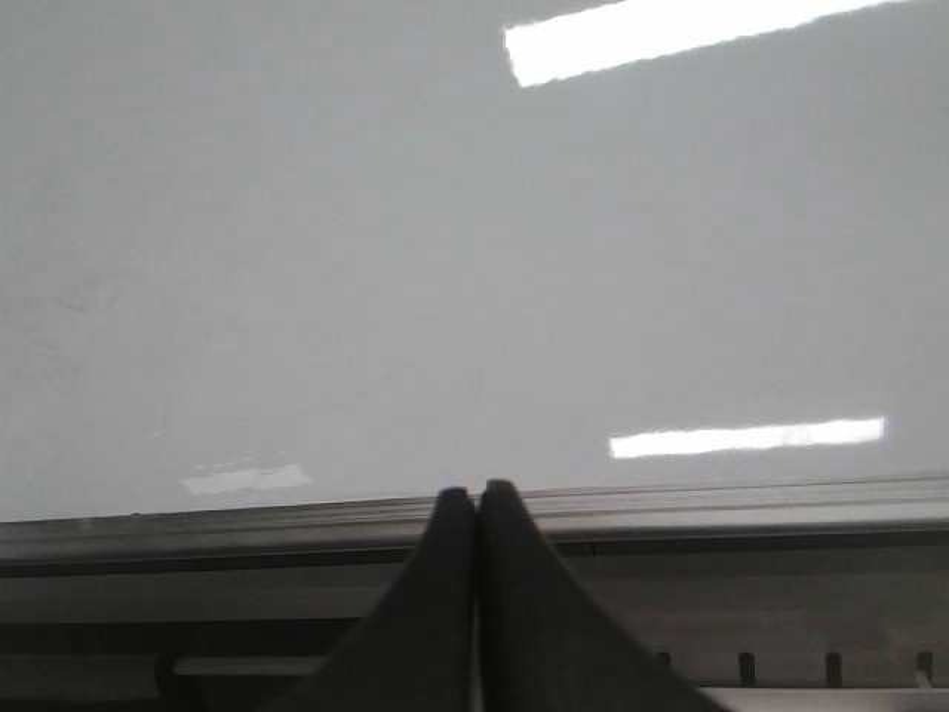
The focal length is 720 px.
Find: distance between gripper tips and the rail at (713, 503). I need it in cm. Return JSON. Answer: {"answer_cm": 20.1}
